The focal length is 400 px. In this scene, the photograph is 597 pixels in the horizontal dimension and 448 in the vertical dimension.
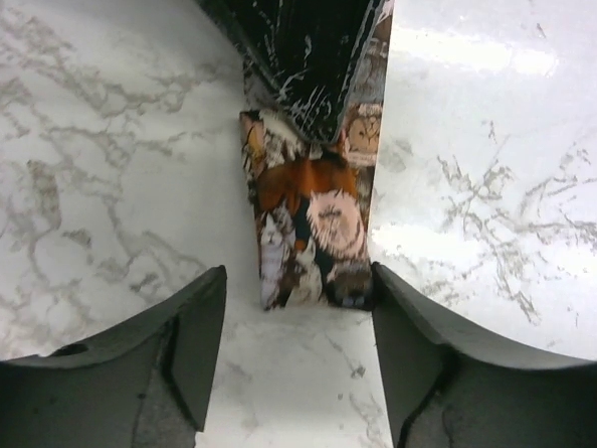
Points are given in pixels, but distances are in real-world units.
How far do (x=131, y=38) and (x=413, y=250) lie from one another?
0.13 meters

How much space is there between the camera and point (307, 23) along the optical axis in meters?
0.10

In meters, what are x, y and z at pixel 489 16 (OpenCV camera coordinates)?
(0.069, -0.074, 0.140)

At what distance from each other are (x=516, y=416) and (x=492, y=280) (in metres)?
0.12

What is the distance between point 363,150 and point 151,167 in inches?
3.15

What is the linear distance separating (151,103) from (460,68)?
0.11 m

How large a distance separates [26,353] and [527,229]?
21.7 cm

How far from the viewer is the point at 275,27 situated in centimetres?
10.6

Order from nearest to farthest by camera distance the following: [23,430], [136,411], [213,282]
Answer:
[23,430] < [136,411] < [213,282]

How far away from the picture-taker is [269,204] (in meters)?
0.14

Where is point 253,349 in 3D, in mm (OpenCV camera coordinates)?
(-19, 54, 170)

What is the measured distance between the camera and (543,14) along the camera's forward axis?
140 millimetres

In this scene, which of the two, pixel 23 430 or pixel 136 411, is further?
pixel 136 411

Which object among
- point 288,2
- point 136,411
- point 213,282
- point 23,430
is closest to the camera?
point 23,430

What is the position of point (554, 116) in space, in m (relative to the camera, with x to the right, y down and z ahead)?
(0.098, -0.041, 0.149)

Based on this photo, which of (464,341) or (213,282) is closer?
(464,341)

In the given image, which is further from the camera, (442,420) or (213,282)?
(213,282)

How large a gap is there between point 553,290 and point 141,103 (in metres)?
0.18

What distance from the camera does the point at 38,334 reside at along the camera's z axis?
0.17 metres

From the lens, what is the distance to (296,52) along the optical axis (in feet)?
0.36

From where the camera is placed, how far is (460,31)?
0.462 feet

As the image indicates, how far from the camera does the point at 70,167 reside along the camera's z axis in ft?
0.49

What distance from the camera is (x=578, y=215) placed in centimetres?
15.9
